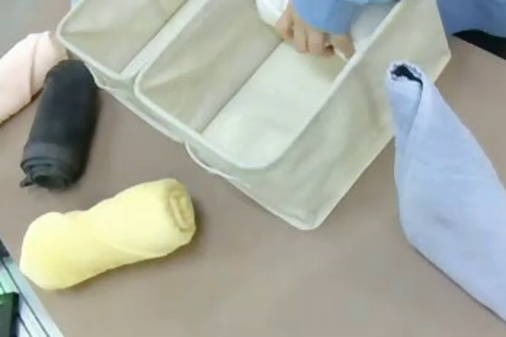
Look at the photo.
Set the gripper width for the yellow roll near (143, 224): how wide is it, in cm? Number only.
7.5
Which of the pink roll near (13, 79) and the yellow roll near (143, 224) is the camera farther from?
pink roll
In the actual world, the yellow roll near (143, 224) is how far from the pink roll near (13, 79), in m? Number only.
0.454
